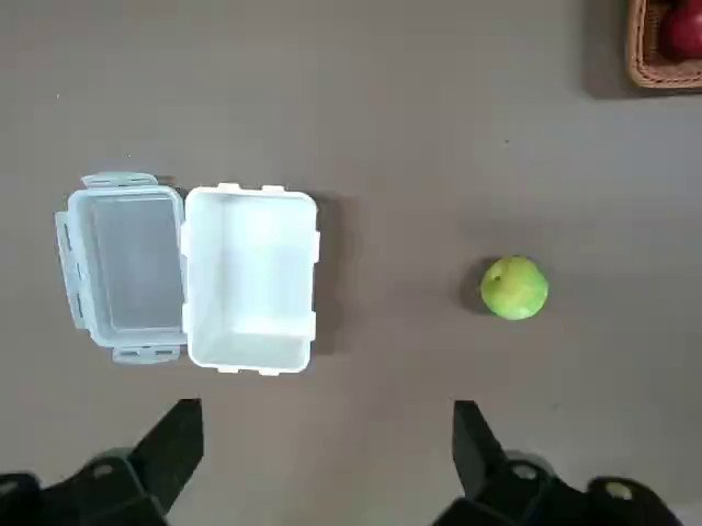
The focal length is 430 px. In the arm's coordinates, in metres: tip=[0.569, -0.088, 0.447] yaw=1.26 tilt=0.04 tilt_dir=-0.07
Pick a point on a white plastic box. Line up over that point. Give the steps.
White plastic box: pixel (213, 276)
Spot straight below the gripper: (349, 252)
Offset right in the image ≈ -0.181 m
Offset up in the image ≈ -0.026 m
Image right, in the arm's axes = (cos(yaw), sin(yaw)) = (cos(1.26), sin(1.26)) = (0.306, 0.952)
Image up, in the arm's axes = (-sin(yaw), cos(yaw)) = (-0.952, 0.306)
Move = offset right · image right + offset up · image up = -0.181 · (0.306, 0.952) + (-0.026) · (-0.952, 0.306) = (-0.031, -0.180) m
New position = tip + move = (0.569, -0.088) + (-0.031, -0.180) = (0.538, -0.268) m
Length of the move = √((-0.031)² + (-0.180)²) = 0.183 m
Already lined up (within 0.02 m)? 0.183 ≥ 0.02, so no
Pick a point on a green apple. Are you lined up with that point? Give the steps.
Green apple: pixel (512, 287)
Spot straight below the gripper: (349, 252)
Offset right in the image ≈ 0.211 m
Offset up in the image ≈ -0.040 m
Image right, in the arm's axes = (cos(yaw), sin(yaw)) = (cos(1.26), sin(1.26)) = (0.306, 0.952)
Image up, in the arm's axes = (-sin(yaw), cos(yaw)) = (-0.952, 0.306)
Move = offset right · image right + offset up · image up = 0.211 · (0.306, 0.952) + (-0.040) · (-0.952, 0.306) = (0.103, 0.189) m
New position = tip + move = (0.569, -0.088) + (0.103, 0.189) = (0.672, 0.101) m
Length of the move = √(0.103² + 0.189²) = 0.215 m
Lined up (within 0.02 m)? 0.215 ≥ 0.02, so no
